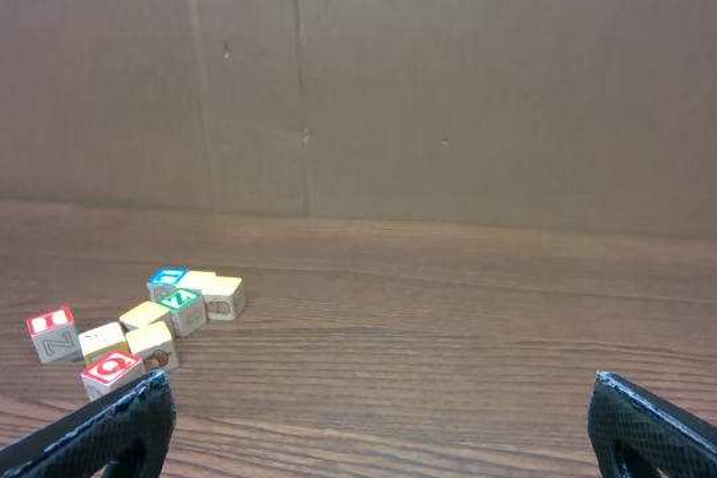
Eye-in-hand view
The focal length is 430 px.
State whether the pale wooden block @ (53, 331) appears left or right of the gripper.
A) left
B) right
A
Along the gripper's pointing direction, would the green-printed cube lie beyond a 100mm advance?
A) No
B) Yes
B
Sideways adjustment for the green-printed cube?
A) 177mm to the left
B) 177mm to the right
A
The pale wooden block @ (53, 331) — how far ahead of the fingertips along the approach axis?
A) 131mm
B) 78mm
C) 218mm
D) 47mm
C
